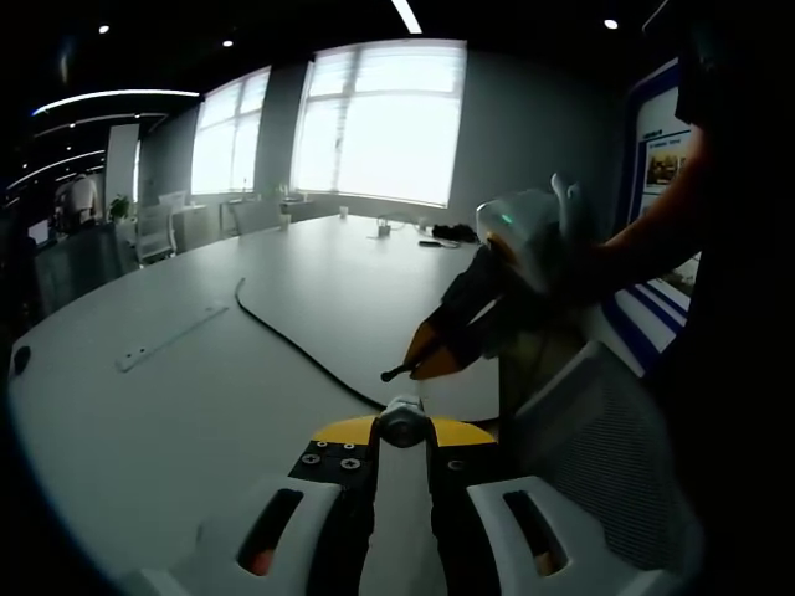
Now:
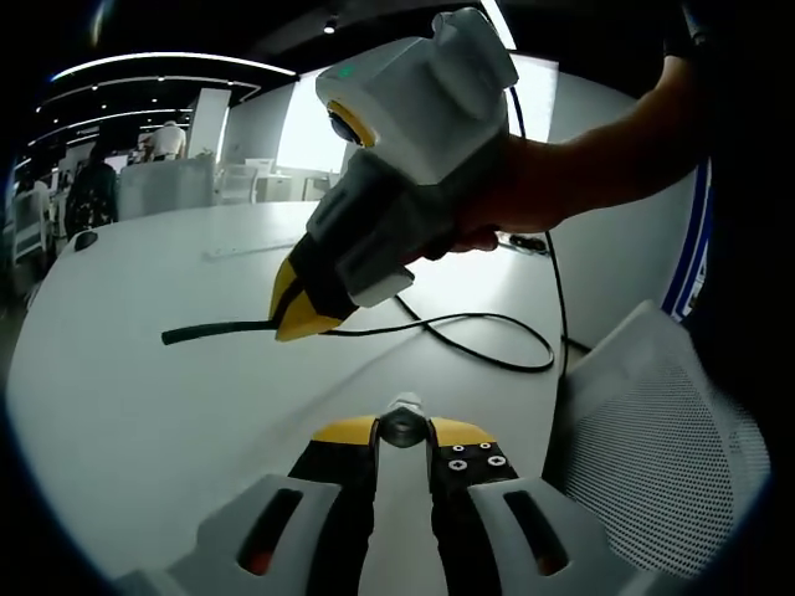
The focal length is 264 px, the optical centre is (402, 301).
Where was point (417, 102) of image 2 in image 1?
moved
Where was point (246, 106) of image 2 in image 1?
[155, 137]
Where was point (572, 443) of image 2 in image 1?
hidden
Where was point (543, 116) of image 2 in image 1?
[453, 96]
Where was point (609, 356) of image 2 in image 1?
[554, 407]
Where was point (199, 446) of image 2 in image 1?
out of view
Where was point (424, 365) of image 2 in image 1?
hidden
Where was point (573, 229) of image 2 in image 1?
hidden
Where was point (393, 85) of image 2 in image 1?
moved
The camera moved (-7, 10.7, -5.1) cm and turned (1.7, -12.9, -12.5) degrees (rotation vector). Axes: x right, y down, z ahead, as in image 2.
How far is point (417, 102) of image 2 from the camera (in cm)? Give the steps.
In image 1: it moved, so can't triangulate
Depth by eye ≈ 7.1 cm
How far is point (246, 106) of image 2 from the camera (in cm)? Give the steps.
In image 1: (155, 137)
Lens distortion: too large to triangulate
Depth by eye ≈ 419.8 cm
